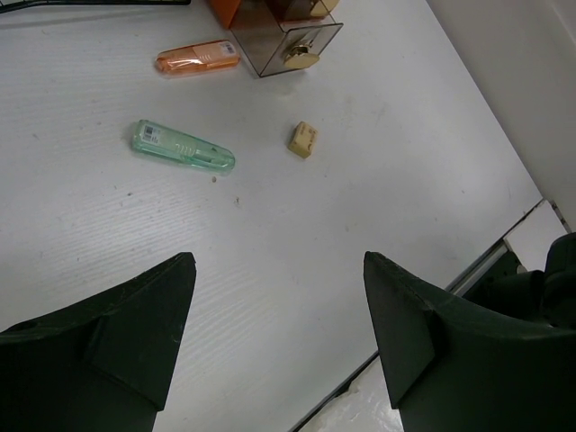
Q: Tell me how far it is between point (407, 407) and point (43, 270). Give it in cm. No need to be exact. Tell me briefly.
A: Around 23cm, point to point.
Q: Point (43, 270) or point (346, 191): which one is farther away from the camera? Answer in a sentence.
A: I'd go with point (346, 191).
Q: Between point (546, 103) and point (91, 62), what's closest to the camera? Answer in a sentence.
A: It looks like point (91, 62) is nearer.
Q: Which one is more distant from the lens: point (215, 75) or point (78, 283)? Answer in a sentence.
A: It's point (215, 75).
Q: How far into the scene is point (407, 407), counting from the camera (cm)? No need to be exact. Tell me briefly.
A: About 9cm from the camera.
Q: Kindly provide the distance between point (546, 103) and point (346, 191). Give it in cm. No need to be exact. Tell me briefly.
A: Best guess: 45cm.
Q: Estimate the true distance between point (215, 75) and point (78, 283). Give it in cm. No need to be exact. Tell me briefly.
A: approx 23cm
